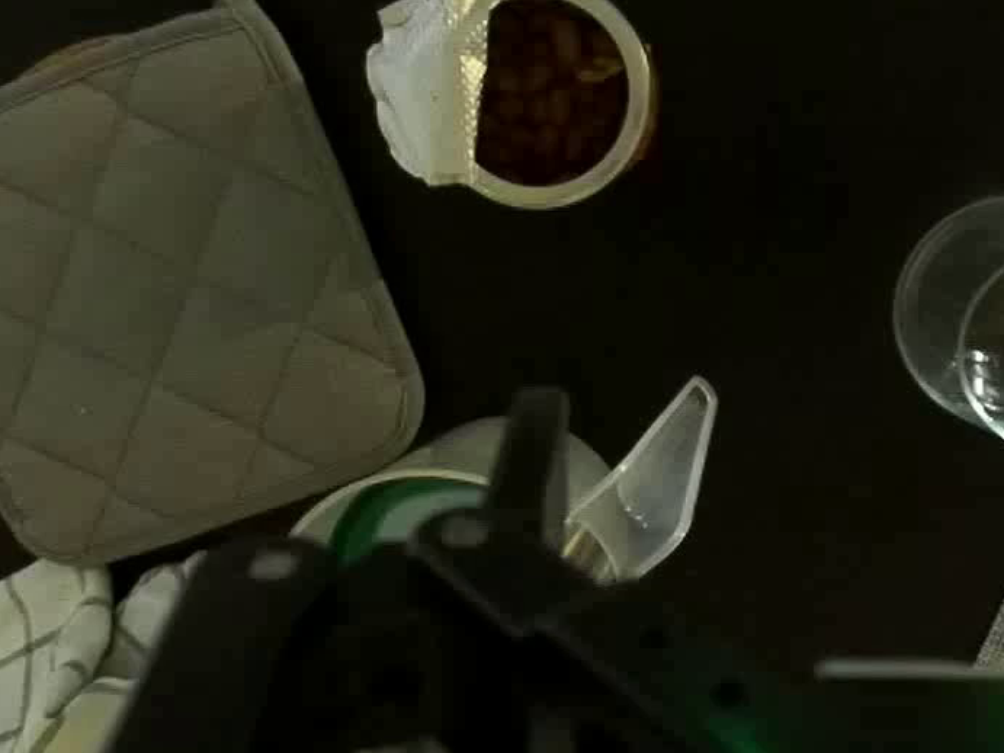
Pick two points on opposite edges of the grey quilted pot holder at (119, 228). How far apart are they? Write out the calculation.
Physical size ≈ 21.3 cm
Edge pixels: (48, 60), (239, 517)
Apparent size = √((239 - 48)² + (517 - 60)²) = 495 px
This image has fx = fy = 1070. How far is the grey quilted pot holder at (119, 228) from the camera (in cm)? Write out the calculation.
Depth = focal length · physical size / apparent size = 1070 · 21.3 / 495 = 46.0 cm
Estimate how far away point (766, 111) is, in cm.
44.6
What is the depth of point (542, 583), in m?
0.104
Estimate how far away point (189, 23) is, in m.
0.433
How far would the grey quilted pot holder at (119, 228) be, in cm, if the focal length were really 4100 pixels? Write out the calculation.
Depth = focal length · physical size / apparent size = 4100 · 21.3 / 495 = 176.4 cm
